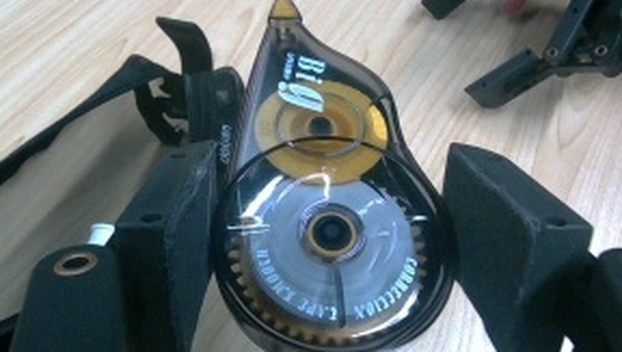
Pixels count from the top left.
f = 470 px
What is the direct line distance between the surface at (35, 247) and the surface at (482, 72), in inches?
Roughly 11.0 in.
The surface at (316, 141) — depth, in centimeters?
Roughly 10.1 cm.
